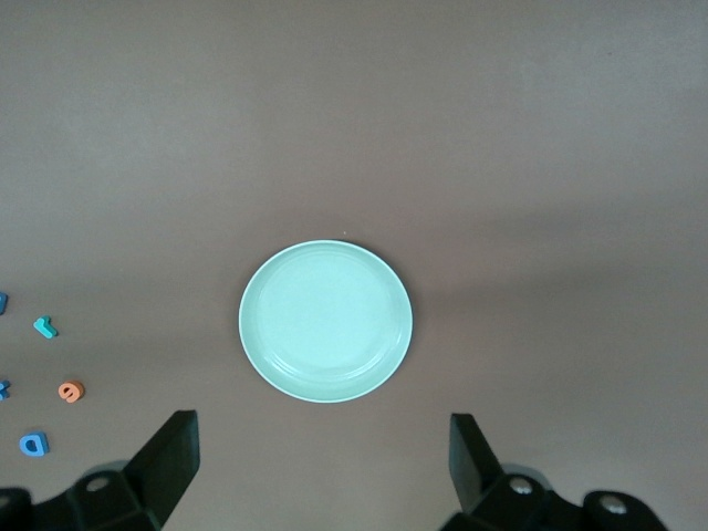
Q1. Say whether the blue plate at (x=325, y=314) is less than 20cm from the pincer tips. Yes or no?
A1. No.

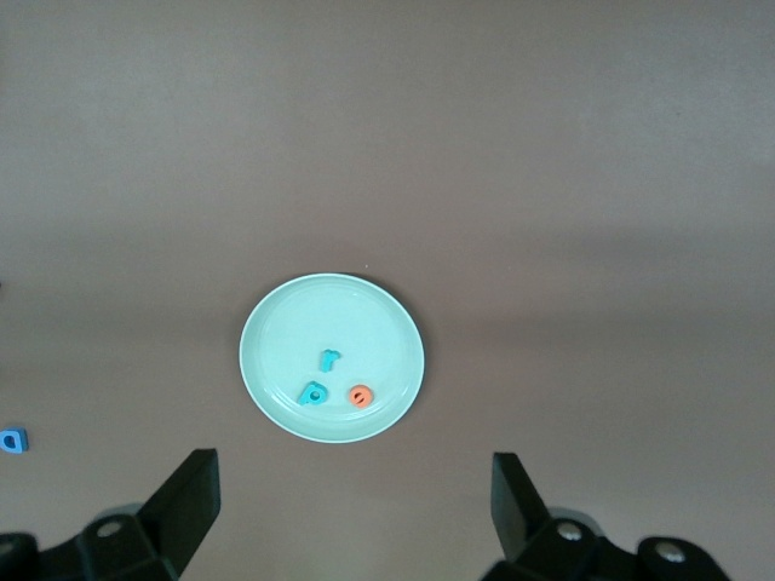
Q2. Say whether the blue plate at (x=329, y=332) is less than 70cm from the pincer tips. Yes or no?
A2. Yes.

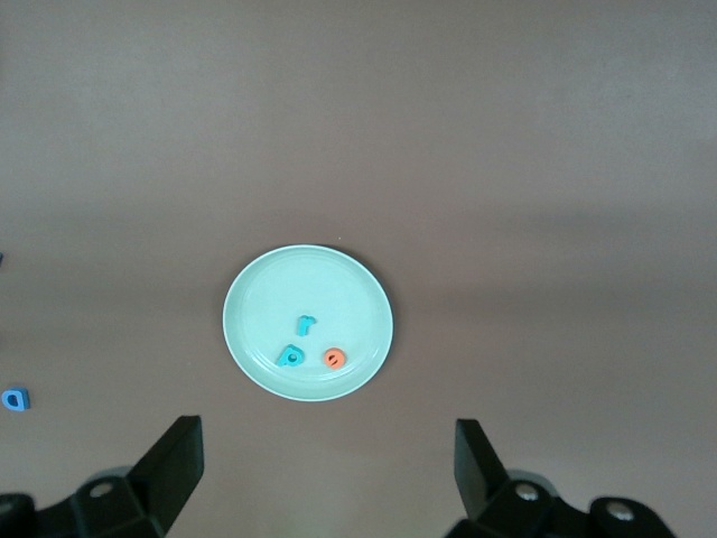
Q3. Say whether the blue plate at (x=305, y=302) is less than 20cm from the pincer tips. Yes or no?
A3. No.

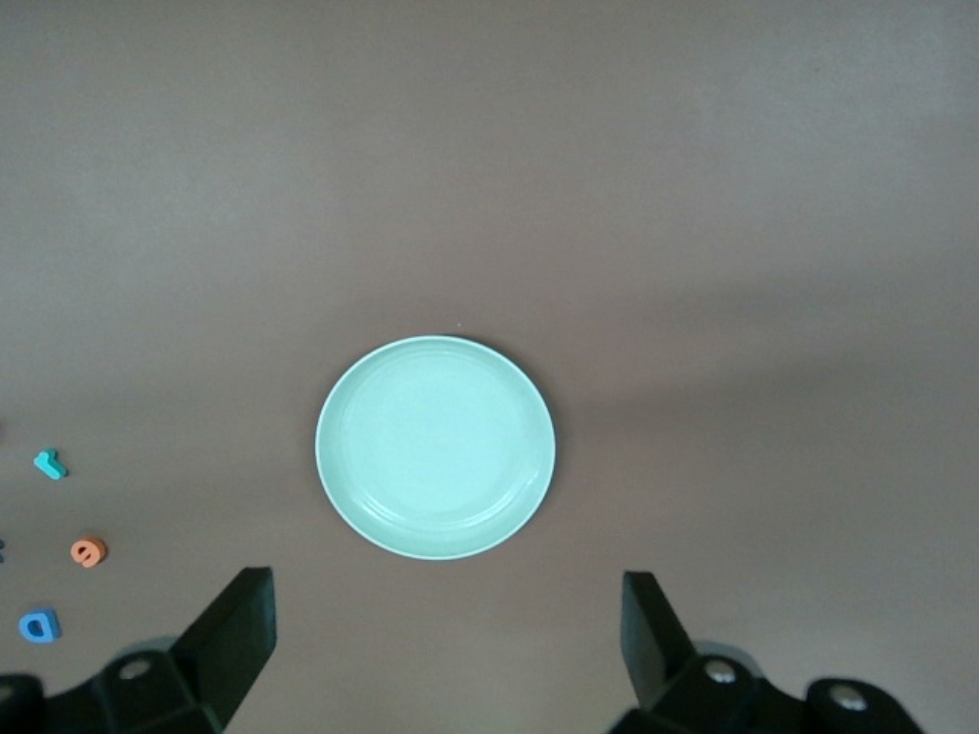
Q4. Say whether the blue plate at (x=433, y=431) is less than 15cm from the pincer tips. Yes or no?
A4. No.

